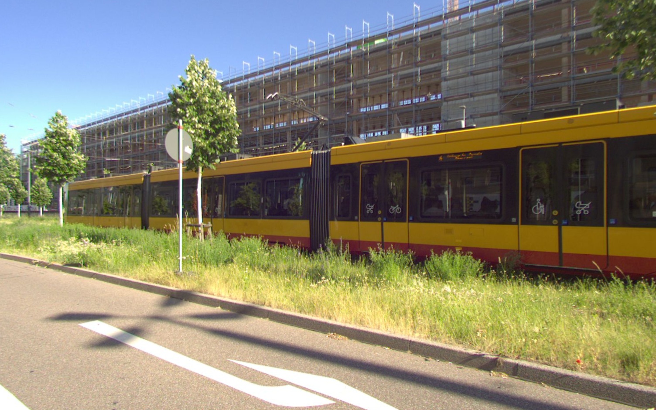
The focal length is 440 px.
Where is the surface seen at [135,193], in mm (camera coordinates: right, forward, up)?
(-9502, 20923, 575)

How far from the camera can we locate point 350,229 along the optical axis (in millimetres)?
12091

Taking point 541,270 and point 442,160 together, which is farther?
point 442,160

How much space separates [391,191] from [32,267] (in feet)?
30.9

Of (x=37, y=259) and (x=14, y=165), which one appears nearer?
(x=37, y=259)

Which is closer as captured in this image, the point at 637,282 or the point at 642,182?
the point at 637,282

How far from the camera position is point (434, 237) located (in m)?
10.5

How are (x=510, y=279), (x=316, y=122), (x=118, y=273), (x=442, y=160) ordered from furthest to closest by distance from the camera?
(x=316, y=122)
(x=442, y=160)
(x=510, y=279)
(x=118, y=273)

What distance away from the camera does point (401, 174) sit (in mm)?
11136

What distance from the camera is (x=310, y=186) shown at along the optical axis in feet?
44.4

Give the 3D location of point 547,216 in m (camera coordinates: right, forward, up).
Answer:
(4.52, 9.31, -0.22)

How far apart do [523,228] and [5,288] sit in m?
10.3

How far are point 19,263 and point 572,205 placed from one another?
13267mm

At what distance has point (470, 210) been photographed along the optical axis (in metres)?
9.90

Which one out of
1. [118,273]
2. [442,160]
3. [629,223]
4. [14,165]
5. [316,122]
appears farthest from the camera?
[316,122]

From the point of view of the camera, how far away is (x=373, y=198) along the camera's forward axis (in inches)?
484

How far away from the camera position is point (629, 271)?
26.5 ft

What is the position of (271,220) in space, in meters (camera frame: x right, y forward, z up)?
(-1.87, 14.22, -0.48)

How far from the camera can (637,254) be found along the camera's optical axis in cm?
803

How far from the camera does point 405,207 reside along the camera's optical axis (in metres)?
11.3

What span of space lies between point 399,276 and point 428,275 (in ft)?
5.90

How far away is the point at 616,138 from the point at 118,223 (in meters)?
21.2

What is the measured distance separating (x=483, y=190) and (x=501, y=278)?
74.5 inches
